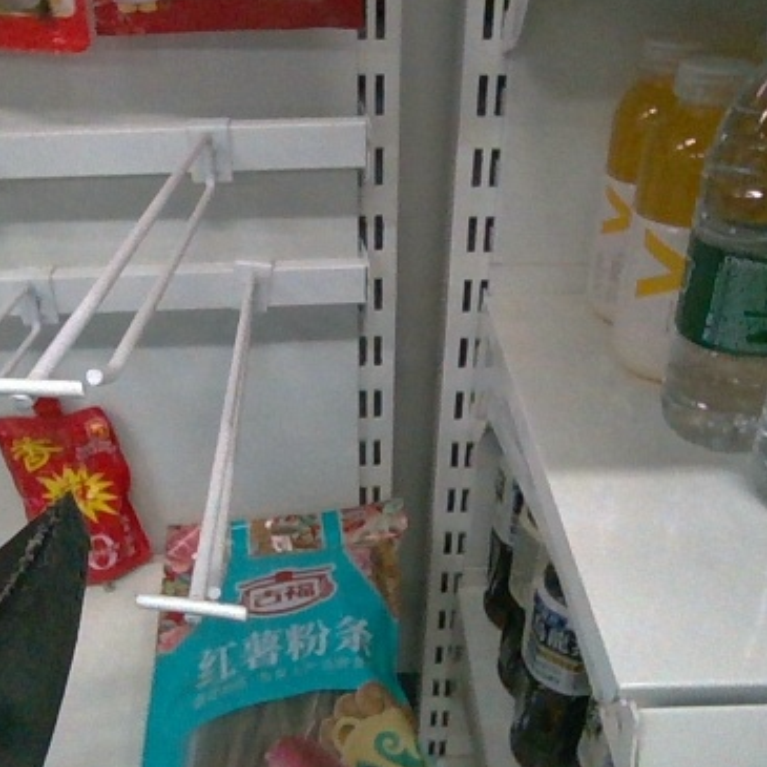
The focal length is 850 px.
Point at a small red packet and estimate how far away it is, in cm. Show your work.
Position in the image: (61, 452)
Edge pixels: (25, 510), (128, 468)
Apparent span = sqrt((128 - 25)^2 + (510 - 468)^2) = 111 px
Actual span ≈ 8.7 cm
Distance from the camera = focal length * actual span / apparent span = 850 * 8.7 / 111 = 66.6 cm
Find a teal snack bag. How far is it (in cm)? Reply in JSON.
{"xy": [303, 669], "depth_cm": 55.7}
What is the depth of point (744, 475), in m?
0.43
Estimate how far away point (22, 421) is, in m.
0.63
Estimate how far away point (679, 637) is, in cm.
34.1
